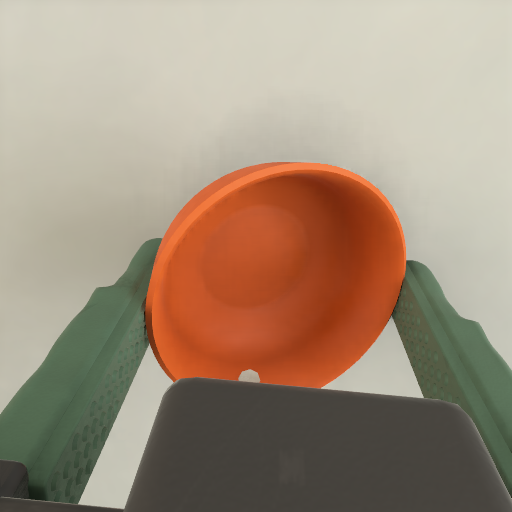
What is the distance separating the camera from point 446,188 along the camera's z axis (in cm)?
19.3

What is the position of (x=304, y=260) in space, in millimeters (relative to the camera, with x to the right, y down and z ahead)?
(17, 2, 169)

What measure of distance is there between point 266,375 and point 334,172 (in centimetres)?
7.3

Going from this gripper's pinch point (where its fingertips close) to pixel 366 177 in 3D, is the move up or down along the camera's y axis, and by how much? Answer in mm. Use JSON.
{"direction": "up", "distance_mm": 36}

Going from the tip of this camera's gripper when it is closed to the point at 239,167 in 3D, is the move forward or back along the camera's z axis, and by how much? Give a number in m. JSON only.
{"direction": "forward", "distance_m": 0.026}

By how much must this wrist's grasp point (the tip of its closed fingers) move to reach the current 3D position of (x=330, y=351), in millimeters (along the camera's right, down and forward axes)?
(16, 27, -4)

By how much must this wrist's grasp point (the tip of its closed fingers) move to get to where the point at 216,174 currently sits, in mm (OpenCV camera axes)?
(-25, -38, 27)

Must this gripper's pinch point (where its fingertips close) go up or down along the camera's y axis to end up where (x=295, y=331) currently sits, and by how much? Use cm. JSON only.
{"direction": "down", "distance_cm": 2.1}

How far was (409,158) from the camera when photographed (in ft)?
0.619

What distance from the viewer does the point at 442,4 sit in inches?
6.57

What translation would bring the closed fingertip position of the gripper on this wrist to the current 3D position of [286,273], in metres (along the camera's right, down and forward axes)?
(0.001, 0.001, 0.000)

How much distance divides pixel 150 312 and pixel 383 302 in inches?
2.96

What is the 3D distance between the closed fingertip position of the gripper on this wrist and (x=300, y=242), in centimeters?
1.2

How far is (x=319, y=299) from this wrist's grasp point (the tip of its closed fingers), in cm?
1.7

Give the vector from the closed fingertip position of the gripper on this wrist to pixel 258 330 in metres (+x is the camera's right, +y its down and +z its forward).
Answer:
(-0.009, 0.021, 0.002)

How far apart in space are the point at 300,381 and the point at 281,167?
76 millimetres

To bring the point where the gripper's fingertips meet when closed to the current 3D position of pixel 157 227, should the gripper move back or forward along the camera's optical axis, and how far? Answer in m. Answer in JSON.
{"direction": "forward", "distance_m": 0.038}

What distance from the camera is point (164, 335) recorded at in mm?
137

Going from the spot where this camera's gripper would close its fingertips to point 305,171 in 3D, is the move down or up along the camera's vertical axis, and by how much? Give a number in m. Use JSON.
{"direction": "up", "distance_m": 0.027}

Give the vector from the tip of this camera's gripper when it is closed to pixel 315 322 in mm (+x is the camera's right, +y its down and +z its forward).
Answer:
(12, 18, 4)
